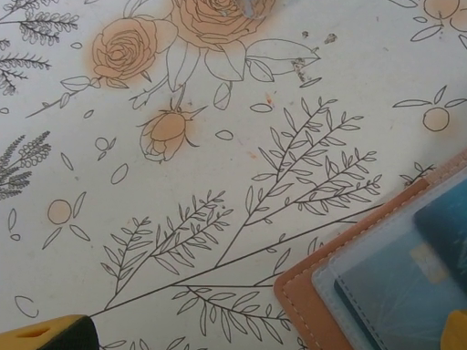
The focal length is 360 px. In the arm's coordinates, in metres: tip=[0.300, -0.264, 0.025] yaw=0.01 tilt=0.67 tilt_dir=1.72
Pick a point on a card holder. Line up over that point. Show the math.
Card holder: at (331, 337)
Spot straight below the gripper: (276, 322)
Offset right in the image ≈ 0.017 m
Offset up in the image ≈ -0.005 m
Image right, in the arm's axes = (cos(yaw), sin(yaw)) = (cos(0.01), sin(0.01)) = (1.000, 0.010)
Image up, in the arm's axes = (-sin(yaw), cos(yaw)) = (-0.010, 1.000)
Move = offset right × image right + offset up × image up = 0.017 × (1.000, 0.010) + (-0.005) × (-0.010, 1.000) = (0.017, -0.005) m
New position = tip + move = (0.300, -0.264) + (0.017, -0.005) = (0.317, -0.269) m
Length of the move = √(0.017² + (-0.005)²) = 0.018 m
Already lined up (within 0.02 m)? 0.018 < 0.02, so yes
